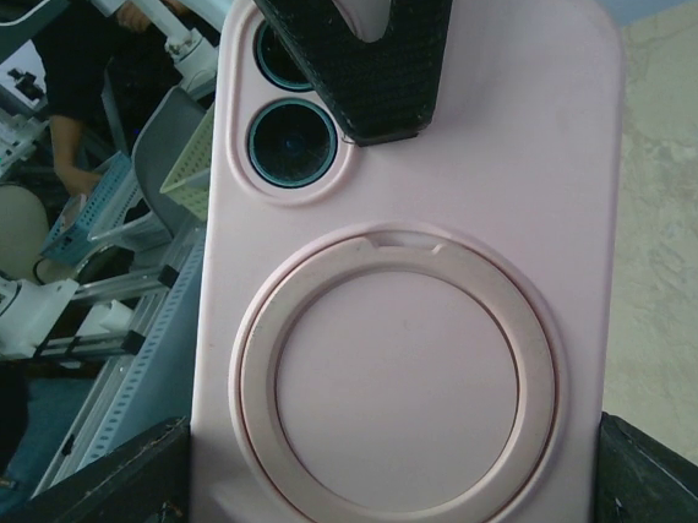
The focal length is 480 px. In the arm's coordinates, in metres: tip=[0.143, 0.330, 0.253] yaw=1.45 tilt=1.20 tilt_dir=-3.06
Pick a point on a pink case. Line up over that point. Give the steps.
Pink case: pixel (405, 308)
Where the gripper would land: (391, 444)
Gap right in the picture ≈ 0.016 m
Gap up in the picture ≈ 0.013 m
Picture right, in the arm's axes = (cos(yaw), sin(yaw)) = (cos(1.45), sin(1.45)) = (0.121, 0.993)
Picture up, in the arm's axes = (-sin(yaw), cos(yaw)) = (-0.993, 0.121)
Move = gap right * picture right + gap up * picture up = 0.016 * (0.121, 0.993) + 0.013 * (-0.993, 0.121) = (-0.011, 0.017) m
Goal = tip + move = (0.143, 0.330) + (-0.011, 0.017) = (0.132, 0.347) m
Length of the move = sqrt((-0.011)^2 + 0.017^2) = 0.02025 m
Lined up before moving (within 0.02 m)? 0.02025 >= 0.02, so no
